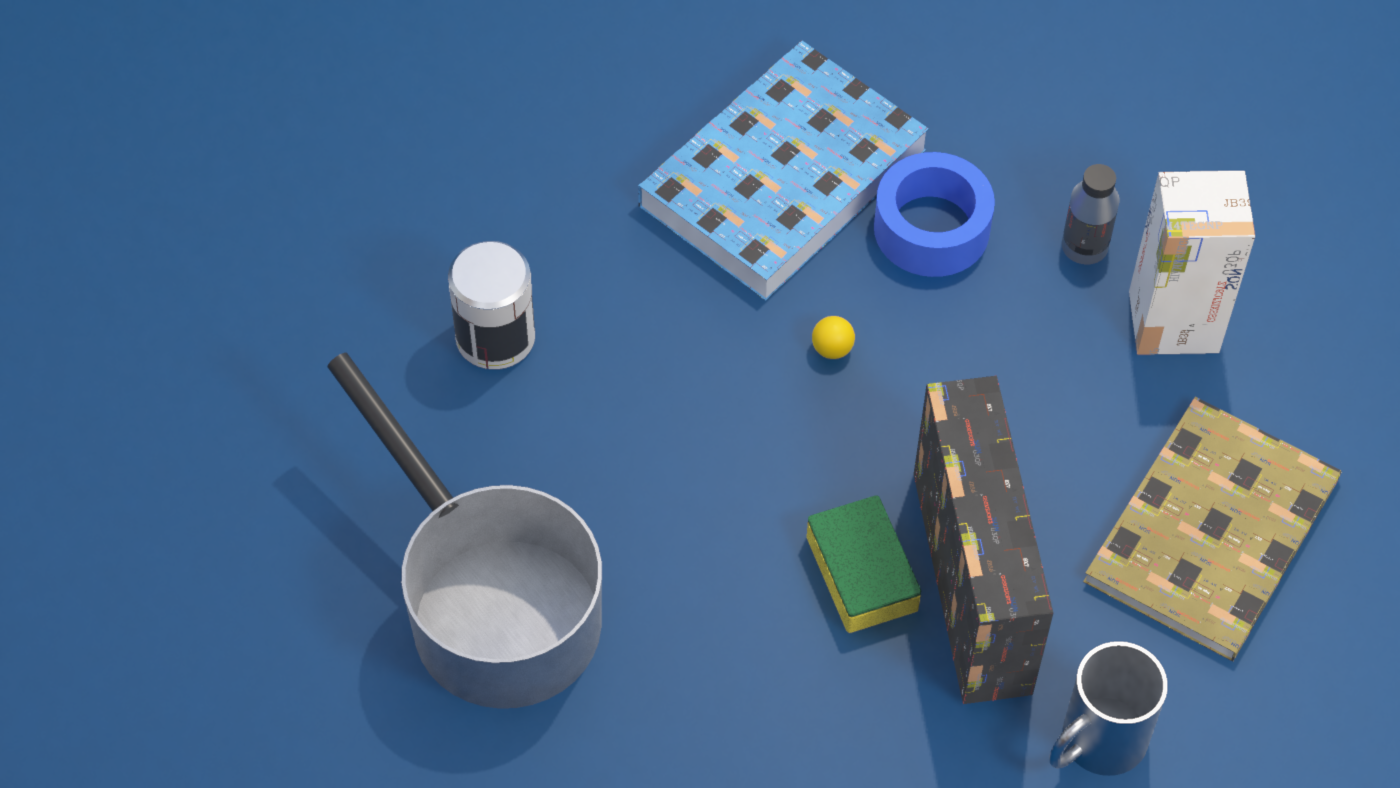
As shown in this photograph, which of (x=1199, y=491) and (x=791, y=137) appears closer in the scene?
(x=1199, y=491)

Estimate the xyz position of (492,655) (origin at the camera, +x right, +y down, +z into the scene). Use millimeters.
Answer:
(-181, 228, 2422)

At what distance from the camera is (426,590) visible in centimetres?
245.5

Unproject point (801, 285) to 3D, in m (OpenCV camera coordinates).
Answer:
(0.096, -0.103, 2.633)

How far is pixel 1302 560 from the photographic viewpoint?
248.2 cm

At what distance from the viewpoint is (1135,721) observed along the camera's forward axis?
2.282 metres

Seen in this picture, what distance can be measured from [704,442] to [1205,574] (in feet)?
1.525

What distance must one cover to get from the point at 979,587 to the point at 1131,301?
1.470ft

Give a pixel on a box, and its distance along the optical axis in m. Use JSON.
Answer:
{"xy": [981, 540], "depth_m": 2.312}

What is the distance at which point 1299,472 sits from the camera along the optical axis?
2.509 m

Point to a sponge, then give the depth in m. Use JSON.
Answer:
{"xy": [863, 563], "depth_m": 2.435}

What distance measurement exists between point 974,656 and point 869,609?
0.124 m

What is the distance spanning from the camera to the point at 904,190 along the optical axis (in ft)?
8.729

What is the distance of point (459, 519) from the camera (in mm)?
2427

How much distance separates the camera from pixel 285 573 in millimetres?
2468

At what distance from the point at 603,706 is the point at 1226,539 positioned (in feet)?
1.880

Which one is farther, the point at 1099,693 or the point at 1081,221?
the point at 1081,221

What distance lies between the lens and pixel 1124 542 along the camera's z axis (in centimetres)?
247.0
